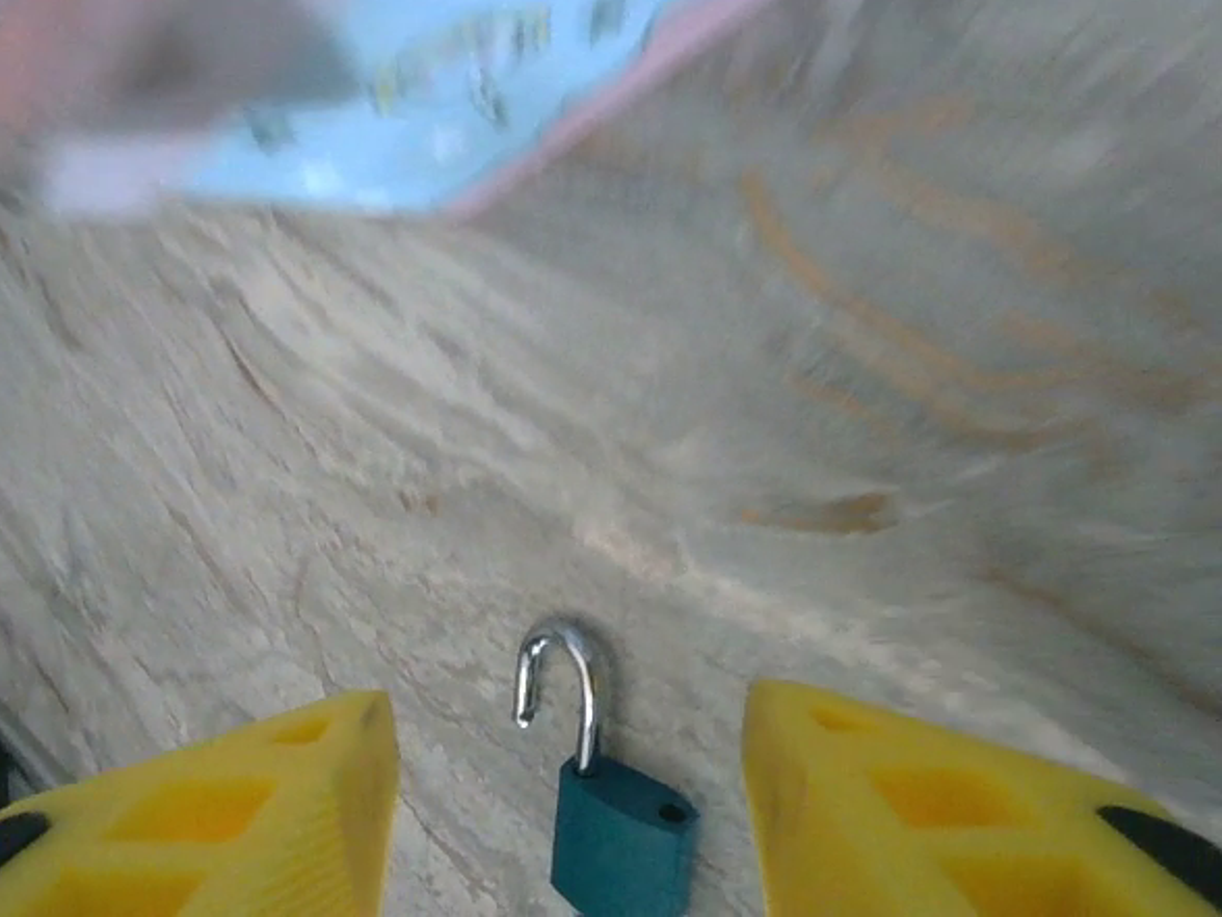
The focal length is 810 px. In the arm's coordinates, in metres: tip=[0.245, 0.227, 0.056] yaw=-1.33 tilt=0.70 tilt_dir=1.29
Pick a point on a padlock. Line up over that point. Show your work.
Padlock: at (618, 839)
Where the gripper would land: (731, 616)
Error right in the picture ≈ -0.016 m
Error up in the picture ≈ -0.039 m
Picture right, in the arm's axes = (cos(yaw), sin(yaw)) = (cos(-1.33), sin(-1.33)) = (0.238, -0.971)
Picture up, in the arm's axes = (-sin(yaw), cos(yaw)) = (0.971, 0.238)
Move = error right · picture right + error up · picture up = -0.016 · (0.238, -0.971) + (-0.039) · (0.971, 0.238) = (-0.042, 0.006) m
Goal = tip + move = (0.245, 0.227) + (-0.042, 0.006) = (0.203, 0.233) m
Distance to move = √((-0.042)² + 0.006²) = 0.042 m
Already lined up (within 0.02 m)? 0.042 ≥ 0.02, so no
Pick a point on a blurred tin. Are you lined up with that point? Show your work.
Blurred tin: at (456, 65)
Where the gripper would land: (731, 616)
Error right in the picture ≈ -0.015 m
Error up in the picture ≈ 0.077 m
Picture right, in the arm's axes = (cos(yaw), sin(yaw)) = (cos(-1.33), sin(-1.33)) = (0.238, -0.971)
Picture up, in the arm's axes = (-sin(yaw), cos(yaw)) = (0.971, 0.238)
Move = error right · picture right + error up · picture up = -0.015 · (0.238, -0.971) + 0.077 · (0.971, 0.238) = (0.071, 0.033) m
Goal = tip + move = (0.245, 0.227) + (0.071, 0.033) = (0.316, 0.260) m
Distance to move = √(0.071² + 0.033²) = 0.078 m
Lined up (within 0.02 m)? 0.078 ≥ 0.02, so no
